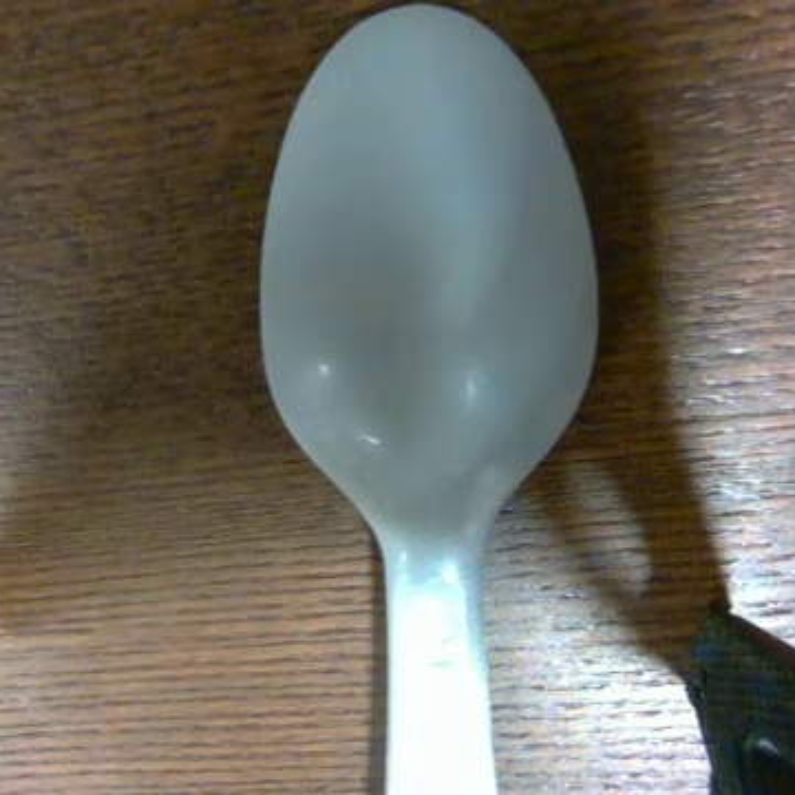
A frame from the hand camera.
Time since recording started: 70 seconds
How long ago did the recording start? The recording started 70 seconds ago.
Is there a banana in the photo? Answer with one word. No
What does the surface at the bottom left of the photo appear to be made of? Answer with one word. Wood
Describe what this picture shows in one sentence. A white plastic spoon lies on a brown wood-grain surface, with a dark object partly visible in the bottom right corner.
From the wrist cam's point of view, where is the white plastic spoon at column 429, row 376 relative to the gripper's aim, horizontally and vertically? 1.2 centimetres right, then 4.4 centimetres up
